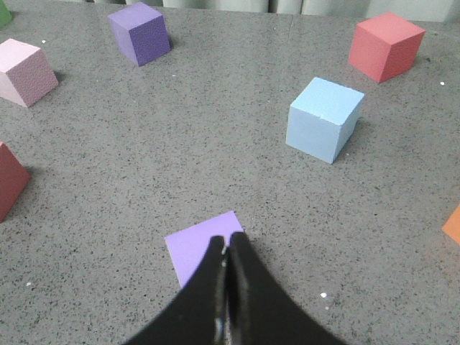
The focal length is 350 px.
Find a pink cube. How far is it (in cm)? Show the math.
Pixel: (387, 41)
Opposite edges: (355, 33), (413, 61)
Size in the image = sqrt((413 - 355)^2 + (61 - 33)^2) = 64 px
Actual size ≈ 8.8 cm
Depth = focal length * actual size / size in the image = 350 * 8.8 / 64 = 48.1 cm
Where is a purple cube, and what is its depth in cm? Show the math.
Pixel: (138, 25)
Opposite edges: (117, 42), (164, 24)
Size in the image = sqrt((164 - 117)^2 + (42 - 24)^2) = 50 px
Actual size ≈ 7.9 cm
Depth = focal length * actual size / size in the image = 350 * 7.9 / 50 = 55.3 cm
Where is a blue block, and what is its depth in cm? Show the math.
Pixel: (325, 111)
Opposite edges: (306, 152), (336, 84)
Size in the image = sqrt((336 - 306)^2 + (152 - 84)^2) = 74 px
Actual size ≈ 8.2 cm
Depth = focal length * actual size / size in the image = 350 * 8.2 / 74 = 38.8 cm
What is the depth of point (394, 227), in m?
0.35
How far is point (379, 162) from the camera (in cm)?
39.9
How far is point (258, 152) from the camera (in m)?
0.42
